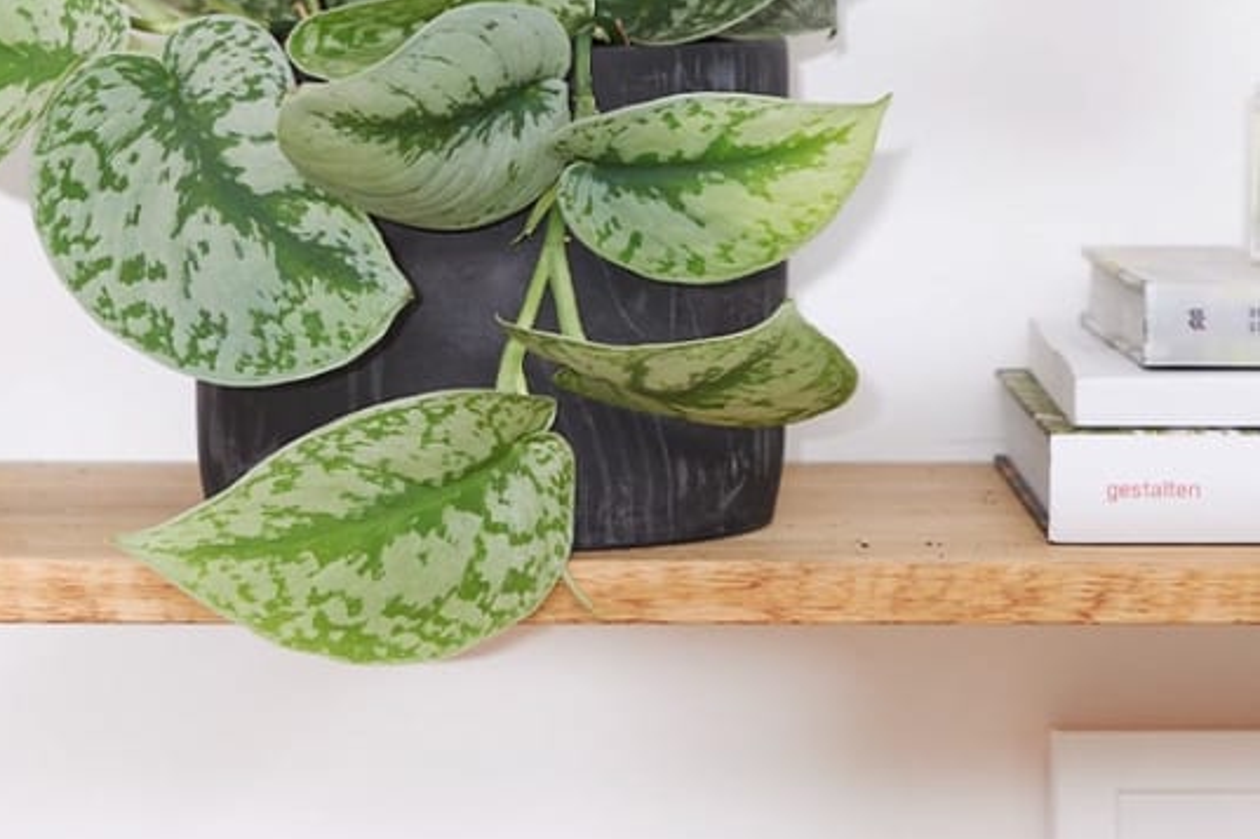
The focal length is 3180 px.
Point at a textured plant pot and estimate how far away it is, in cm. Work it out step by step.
Position in the image: (612, 304)
Endpoints: (203, 468), (781, 271)
Size in the image = sqrt((781 - 203)^2 + (468 - 271)^2) = 611 px
True size: about 17.0 cm
Distance from the camera = focal length * true size / size in the image = 3180 * 17.0 / 611 = 88.5 cm
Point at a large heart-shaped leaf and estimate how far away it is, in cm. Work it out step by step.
Position in the image: (384, 532)
Endpoints: (163, 574), (572, 485)
Size in the image = sqrt((572 - 163)^2 + (574 - 485)^2) = 419 px
True size: about 10.9 cm
Distance from the camera = focal length * true size / size in the image = 3180 * 10.9 / 419 = 82.7 cm
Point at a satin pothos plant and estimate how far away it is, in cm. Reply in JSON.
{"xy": [386, 97], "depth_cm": 79.7}
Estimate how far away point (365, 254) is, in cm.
84.6
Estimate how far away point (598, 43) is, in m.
0.891
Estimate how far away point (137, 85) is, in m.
0.843
